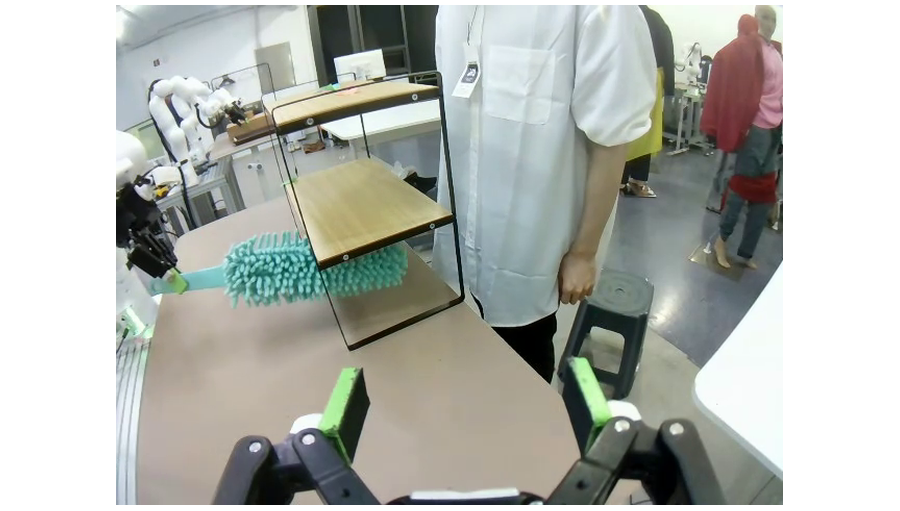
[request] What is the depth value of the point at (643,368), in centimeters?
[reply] About 137.8 cm
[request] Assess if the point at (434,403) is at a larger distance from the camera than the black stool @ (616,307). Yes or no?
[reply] No
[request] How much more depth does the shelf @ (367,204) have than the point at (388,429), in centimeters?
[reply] About 16.7 cm
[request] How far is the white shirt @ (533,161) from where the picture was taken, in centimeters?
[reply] About 61.4 cm
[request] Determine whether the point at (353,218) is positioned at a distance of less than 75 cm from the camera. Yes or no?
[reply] Yes
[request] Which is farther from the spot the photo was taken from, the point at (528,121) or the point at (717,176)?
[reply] The point at (717,176)
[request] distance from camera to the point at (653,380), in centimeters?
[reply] About 131.9 cm
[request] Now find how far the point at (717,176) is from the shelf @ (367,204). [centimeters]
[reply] About 276.0 cm
